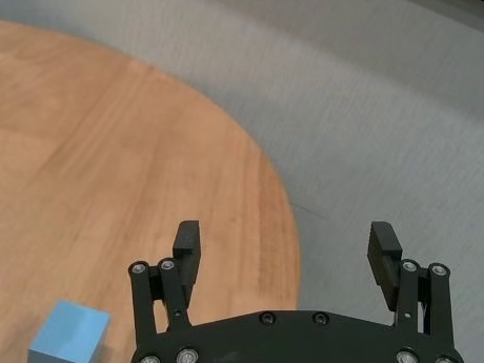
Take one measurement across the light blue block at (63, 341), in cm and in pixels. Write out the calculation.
Physical size ≈ 3.2 cm
Endpoints: (38, 333), (98, 353)
Size in pixels = √((98 − 38)² + (353 − 333)²) = 63 px
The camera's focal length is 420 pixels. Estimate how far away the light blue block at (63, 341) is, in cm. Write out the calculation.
Distance = focal length × physical size / size in pixels = 420 × 3.2 / 63 = 21.3 cm
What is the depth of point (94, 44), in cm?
59.1
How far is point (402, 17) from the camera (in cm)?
48.5
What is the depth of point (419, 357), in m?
0.10
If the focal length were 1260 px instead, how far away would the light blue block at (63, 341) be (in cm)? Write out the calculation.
Distance = focal length × physical size / size in pixels = 1260 × 3.2 / 63 = 64.0 cm
